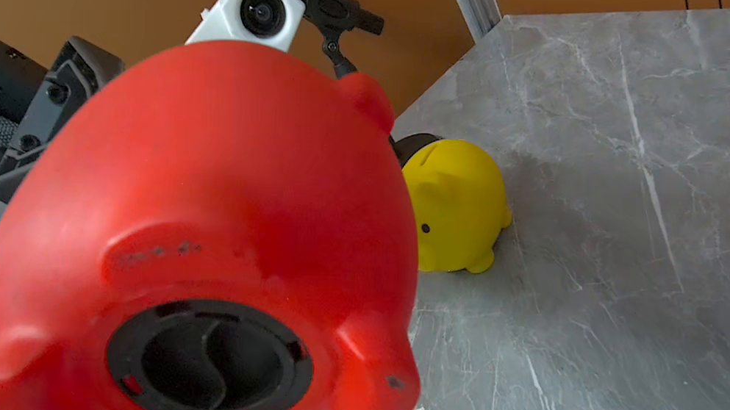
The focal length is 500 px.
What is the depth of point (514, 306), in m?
0.407
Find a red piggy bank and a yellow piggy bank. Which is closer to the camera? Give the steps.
Red piggy bank: pixel (199, 280), depth ≈ 9.1 cm
Yellow piggy bank: pixel (453, 175), depth ≈ 41.5 cm
Depths: 9.1 < 41.5
Closer to the camera: red piggy bank
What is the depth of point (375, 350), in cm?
10.3
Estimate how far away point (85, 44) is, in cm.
19.6
